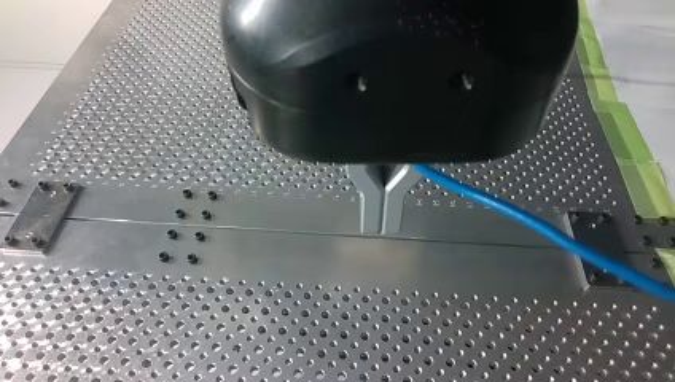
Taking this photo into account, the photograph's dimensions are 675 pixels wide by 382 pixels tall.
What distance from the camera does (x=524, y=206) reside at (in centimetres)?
57.3

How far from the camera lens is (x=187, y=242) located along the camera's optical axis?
21.08 inches

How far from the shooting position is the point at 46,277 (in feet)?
1.656

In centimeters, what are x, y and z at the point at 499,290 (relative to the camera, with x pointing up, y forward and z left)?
(-8.7, 50.1, -16.1)

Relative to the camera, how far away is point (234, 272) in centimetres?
51.1

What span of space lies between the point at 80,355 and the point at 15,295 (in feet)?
0.357

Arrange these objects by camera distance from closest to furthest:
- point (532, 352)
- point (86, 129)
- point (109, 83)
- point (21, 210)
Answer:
point (532, 352)
point (21, 210)
point (86, 129)
point (109, 83)

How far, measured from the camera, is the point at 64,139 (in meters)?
0.636

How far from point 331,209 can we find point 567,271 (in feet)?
0.870

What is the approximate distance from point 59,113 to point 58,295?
29.6cm

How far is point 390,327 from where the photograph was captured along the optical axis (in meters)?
0.473

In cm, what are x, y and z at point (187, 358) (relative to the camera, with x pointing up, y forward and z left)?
(-14.2, 45.1, 14.5)

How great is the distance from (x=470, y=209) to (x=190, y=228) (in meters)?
0.324

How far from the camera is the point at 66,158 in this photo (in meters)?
0.615

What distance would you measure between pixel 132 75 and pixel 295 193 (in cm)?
34.2

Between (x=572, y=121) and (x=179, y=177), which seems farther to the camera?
(x=572, y=121)

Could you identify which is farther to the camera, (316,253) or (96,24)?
(96,24)

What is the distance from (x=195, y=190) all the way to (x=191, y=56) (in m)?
0.281

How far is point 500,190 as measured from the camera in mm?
590

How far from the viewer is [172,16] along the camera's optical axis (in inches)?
32.51

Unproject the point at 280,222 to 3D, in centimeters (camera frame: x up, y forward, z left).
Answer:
(-1.8, 55.4, 7.1)

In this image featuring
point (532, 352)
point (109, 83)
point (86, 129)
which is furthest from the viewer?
point (109, 83)
